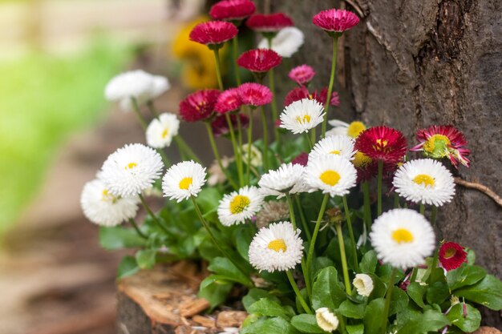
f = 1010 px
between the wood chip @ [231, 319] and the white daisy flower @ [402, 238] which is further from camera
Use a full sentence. As for the wood chip @ [231, 319] and the white daisy flower @ [402, 238], the farther away is the wood chip.
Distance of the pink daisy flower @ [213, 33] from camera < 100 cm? yes
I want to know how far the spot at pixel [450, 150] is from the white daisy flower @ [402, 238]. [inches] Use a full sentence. The distance of the spot at pixel [450, 150] from the white daisy flower @ [402, 238] is about 4.0 in.
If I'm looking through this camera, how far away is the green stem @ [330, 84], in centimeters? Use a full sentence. In camera coordinates, the green stem @ [330, 84] has a depth of 63.9 cm.
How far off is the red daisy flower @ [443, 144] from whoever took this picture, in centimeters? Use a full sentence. The estimated depth of the red daisy flower @ [443, 144] from the camera is 60.9 cm.
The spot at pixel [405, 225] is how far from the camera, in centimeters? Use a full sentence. From the lens, the spot at pixel [405, 225] is about 53.7 cm away.
